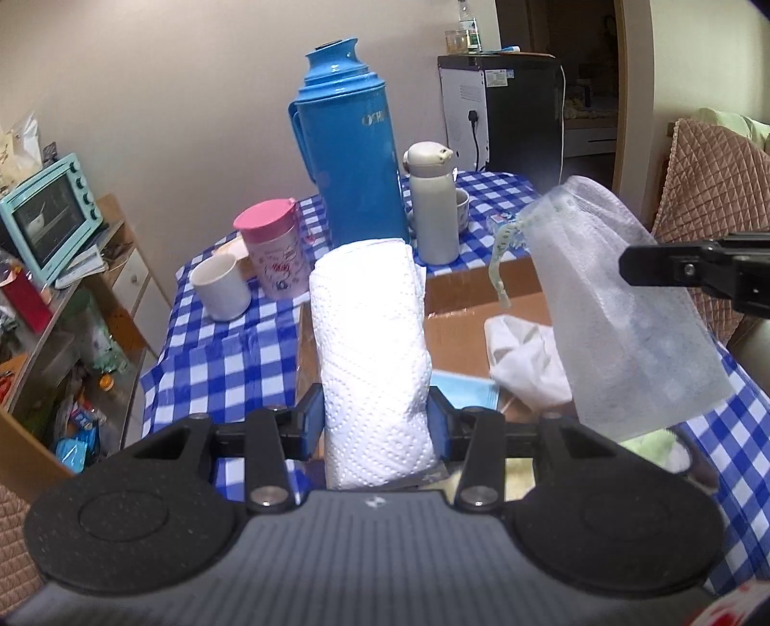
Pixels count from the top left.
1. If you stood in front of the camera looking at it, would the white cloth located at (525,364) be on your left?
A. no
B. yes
B.
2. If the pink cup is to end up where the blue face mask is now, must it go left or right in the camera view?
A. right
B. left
A.
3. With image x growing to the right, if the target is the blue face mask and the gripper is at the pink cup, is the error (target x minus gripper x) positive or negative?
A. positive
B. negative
A.
